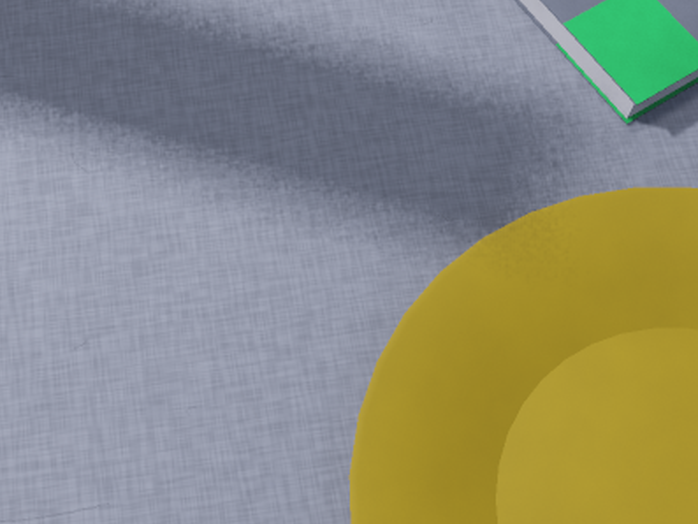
Question: How far apart are the spot at x=609, y=496 and the spot at x=633, y=254 in real space, point to point? [centimeters] Number only.
Answer: 9.4

Question: Is the spot at x=239, y=468 less than 92 cm from the camera? Yes or no?
Answer: yes

Question: What is the depth value of the spot at x=609, y=496? [centimeters] Number only.
Answer: 40.8

